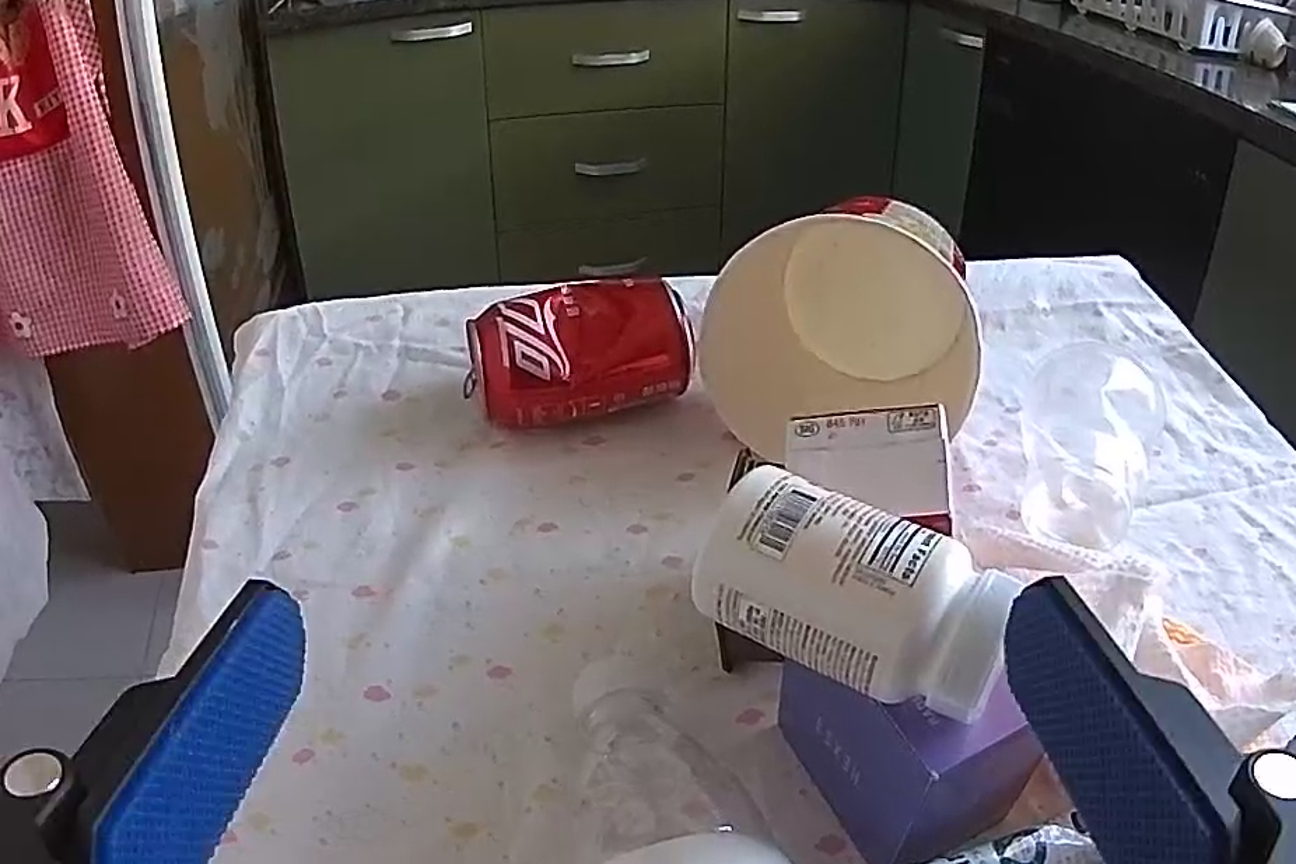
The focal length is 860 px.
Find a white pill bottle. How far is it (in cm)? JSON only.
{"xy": [840, 586], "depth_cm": 20.7}
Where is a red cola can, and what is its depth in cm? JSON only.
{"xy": [598, 346], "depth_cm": 44.3}
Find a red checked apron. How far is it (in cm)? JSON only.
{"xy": [38, 238], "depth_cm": 85.4}
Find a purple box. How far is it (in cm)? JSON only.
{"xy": [910, 782], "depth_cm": 21.0}
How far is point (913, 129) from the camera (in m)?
1.71
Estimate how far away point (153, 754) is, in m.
0.07
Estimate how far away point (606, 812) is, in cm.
22.8
